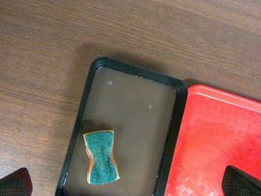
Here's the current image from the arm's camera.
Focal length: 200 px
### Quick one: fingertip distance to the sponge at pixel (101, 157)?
Roughly 26.2 centimeters

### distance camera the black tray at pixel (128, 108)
Roughly 38.7 centimeters

